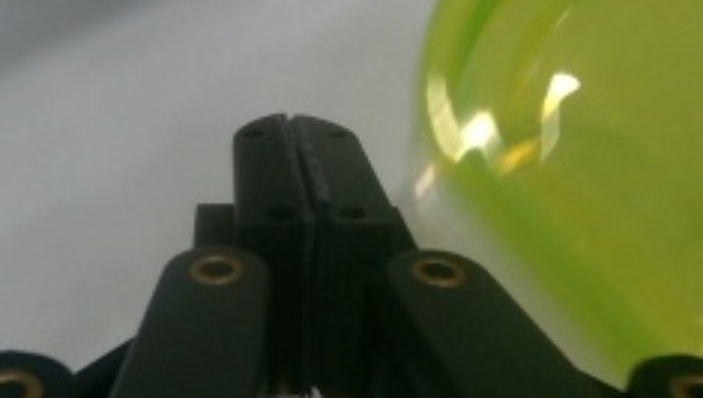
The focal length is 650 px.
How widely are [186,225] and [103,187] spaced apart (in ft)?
0.078

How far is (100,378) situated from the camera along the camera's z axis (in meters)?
0.066

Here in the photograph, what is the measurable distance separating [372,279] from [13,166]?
0.113 m

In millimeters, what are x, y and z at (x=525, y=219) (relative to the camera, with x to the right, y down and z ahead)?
(41, 5, 164)

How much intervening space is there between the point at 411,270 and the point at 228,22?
4.88 inches

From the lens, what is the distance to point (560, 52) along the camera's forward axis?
185mm

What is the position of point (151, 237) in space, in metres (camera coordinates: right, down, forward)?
(-0.048, 0.009, 0.151)

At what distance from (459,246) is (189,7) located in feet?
0.328

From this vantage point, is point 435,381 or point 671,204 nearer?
point 435,381

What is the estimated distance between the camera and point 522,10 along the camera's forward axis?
0.185 meters

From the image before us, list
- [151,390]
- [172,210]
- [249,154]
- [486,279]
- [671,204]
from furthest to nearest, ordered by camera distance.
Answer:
[671,204] → [172,210] → [249,154] → [486,279] → [151,390]

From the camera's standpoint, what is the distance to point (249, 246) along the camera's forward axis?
0.285 ft

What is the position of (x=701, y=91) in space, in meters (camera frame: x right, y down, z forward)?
(0.092, -0.029, 0.189)

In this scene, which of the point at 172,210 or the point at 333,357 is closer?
the point at 333,357

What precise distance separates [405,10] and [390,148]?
4.7cm

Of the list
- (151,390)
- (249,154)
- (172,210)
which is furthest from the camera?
(172,210)

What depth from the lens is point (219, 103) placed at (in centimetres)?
17.0

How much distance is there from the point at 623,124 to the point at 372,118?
6.5 cm

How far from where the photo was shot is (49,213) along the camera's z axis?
0.150 metres

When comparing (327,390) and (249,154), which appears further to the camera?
(249,154)

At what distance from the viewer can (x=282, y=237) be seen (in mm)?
88

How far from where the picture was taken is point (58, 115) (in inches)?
6.34

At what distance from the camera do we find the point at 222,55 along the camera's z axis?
17.7cm
